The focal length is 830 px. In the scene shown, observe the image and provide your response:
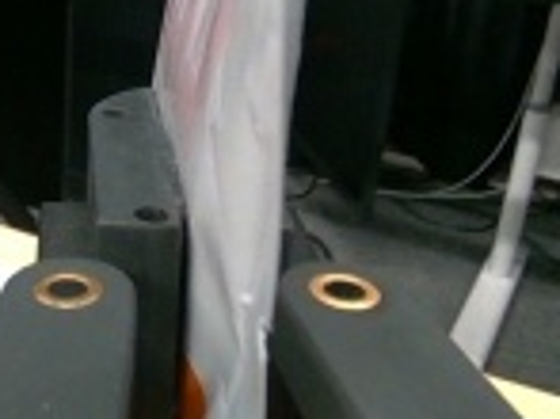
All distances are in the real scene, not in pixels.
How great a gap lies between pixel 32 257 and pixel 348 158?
1292mm

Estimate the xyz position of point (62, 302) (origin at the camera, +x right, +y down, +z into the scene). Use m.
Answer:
(-0.019, 0.008, 0.070)

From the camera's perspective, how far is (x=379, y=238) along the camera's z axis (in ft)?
6.468

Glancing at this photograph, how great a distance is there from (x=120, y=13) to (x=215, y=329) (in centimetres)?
153.9

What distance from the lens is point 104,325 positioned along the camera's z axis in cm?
6.8

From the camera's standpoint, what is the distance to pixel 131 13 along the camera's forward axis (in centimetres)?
154.2

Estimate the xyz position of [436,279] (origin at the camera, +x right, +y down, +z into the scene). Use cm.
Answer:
(30.7, 14.0, 184.5)

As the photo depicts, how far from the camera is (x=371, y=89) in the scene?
1.702 metres

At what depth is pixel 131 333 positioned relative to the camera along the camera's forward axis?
0.223 ft

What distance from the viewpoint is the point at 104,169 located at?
0.299 ft

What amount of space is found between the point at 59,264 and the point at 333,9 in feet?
5.574

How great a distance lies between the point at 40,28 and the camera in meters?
1.540

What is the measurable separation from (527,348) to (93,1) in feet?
3.389

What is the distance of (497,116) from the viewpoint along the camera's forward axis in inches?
78.83

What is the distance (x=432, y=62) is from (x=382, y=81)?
1.270 ft

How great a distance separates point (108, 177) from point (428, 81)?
6.582 feet

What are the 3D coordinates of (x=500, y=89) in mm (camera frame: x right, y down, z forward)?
(476, -272, 1979)

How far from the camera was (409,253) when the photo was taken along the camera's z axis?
1.921m
